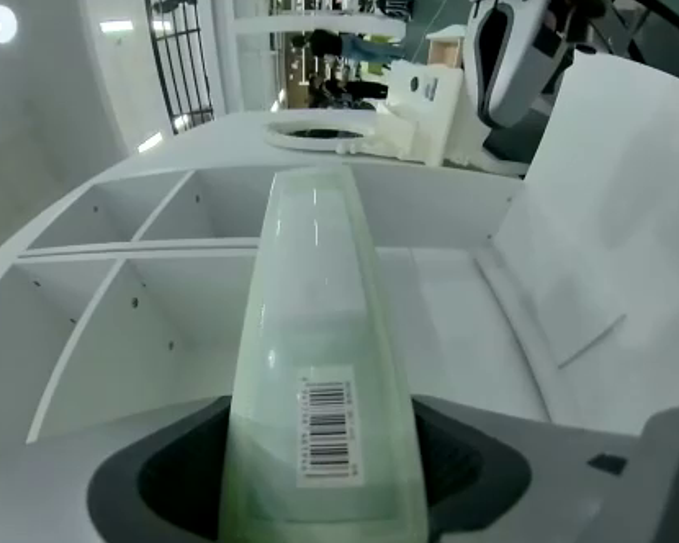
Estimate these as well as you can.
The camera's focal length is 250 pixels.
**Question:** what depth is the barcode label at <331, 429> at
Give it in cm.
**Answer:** 7.8 cm

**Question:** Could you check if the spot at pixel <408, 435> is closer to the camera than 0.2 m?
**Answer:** Yes

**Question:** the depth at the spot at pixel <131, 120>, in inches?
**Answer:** 123.0 in

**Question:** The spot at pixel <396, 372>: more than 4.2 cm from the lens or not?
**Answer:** Yes

